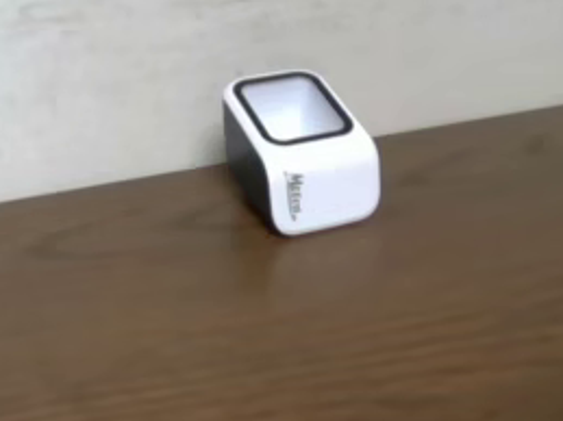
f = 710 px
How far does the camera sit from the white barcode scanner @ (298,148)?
Maybe 49.6 centimetres.
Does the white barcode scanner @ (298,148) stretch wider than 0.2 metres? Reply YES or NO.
NO.
